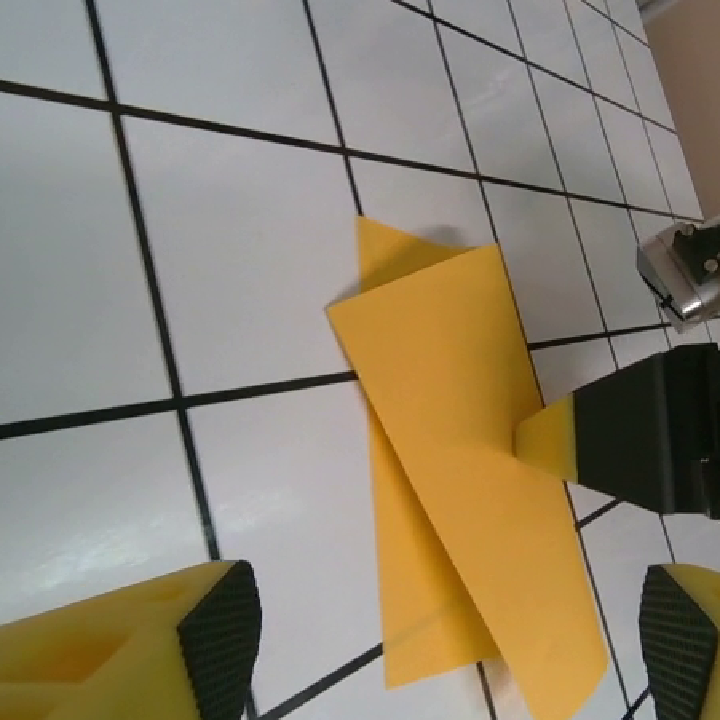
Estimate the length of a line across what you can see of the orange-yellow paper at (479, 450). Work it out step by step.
Actual size ≈ 20.9 cm
Opposite edges: (411, 275), (580, 706)
Size in the image = √((580 - 411)² + (706 - 275)²) = 463 px
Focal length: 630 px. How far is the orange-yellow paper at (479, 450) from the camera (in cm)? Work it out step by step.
Distance = focal length × actual size / size in the image = 630 × 20.9 / 463 = 28.4 cm
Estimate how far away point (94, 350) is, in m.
0.181
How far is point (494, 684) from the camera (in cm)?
26.3
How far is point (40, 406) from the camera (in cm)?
16.7
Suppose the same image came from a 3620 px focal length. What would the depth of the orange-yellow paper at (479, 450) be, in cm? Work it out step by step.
Distance = focal length × actual size / size in the image = 3620 × 20.9 / 463 = 163.4 cm
